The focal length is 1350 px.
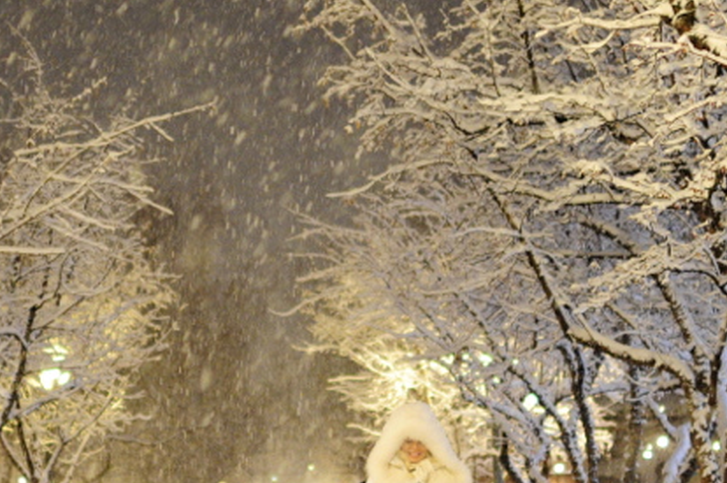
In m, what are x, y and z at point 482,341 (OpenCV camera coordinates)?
(1.58, 1.35, 18.40)

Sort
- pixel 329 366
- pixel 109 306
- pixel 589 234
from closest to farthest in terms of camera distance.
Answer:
pixel 589 234
pixel 109 306
pixel 329 366

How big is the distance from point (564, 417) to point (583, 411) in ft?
10.7

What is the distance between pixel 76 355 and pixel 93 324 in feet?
2.28

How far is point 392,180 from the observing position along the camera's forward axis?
15295 millimetres

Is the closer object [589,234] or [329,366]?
[589,234]

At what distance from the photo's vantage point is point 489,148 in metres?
13.6

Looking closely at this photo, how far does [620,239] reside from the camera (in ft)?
45.7

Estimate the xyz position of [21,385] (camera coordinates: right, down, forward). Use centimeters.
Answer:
(-438, 185, 1703)

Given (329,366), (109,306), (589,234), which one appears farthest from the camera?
(329,366)

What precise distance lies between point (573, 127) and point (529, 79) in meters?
3.55

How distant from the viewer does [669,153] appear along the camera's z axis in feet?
38.6

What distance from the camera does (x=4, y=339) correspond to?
18.1 metres

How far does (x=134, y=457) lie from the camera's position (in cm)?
4381

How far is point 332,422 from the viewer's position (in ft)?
158

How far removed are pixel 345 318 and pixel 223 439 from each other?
10440 millimetres

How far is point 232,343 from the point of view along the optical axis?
42.5m

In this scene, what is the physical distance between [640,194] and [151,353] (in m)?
23.5

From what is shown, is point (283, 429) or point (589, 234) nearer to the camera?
point (589, 234)

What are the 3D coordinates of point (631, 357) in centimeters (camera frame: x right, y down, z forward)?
(250, 109, 1299)

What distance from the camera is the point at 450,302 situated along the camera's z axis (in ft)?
61.3

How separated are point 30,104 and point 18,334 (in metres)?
6.42

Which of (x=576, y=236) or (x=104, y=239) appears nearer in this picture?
(x=576, y=236)
